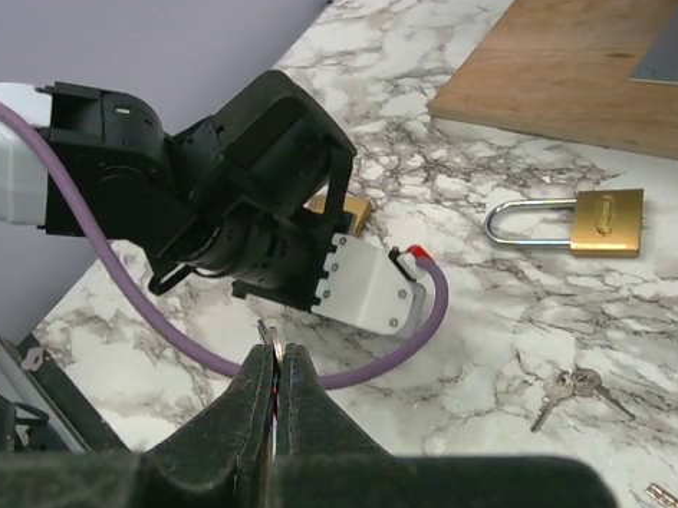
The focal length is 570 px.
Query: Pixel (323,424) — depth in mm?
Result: Looks like 90 mm.
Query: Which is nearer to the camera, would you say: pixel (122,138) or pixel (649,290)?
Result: Pixel (122,138) is nearer.
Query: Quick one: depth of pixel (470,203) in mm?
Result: Around 509 mm.
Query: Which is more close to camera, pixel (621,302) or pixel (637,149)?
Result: Pixel (621,302) is closer to the camera.
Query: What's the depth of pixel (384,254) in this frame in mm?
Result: Depth: 375 mm.
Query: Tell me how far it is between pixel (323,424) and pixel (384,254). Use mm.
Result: Roughly 288 mm in a straight line.
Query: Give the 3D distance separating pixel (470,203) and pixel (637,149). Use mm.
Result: Around 135 mm.
